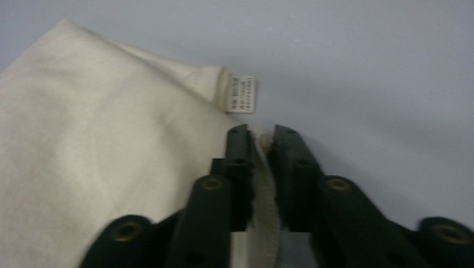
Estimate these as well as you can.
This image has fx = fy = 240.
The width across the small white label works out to 0.5 inches.
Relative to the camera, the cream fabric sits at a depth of 3.8 inches.
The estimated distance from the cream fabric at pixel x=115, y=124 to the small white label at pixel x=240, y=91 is 2.4 inches.
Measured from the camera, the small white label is 4.9 inches away.
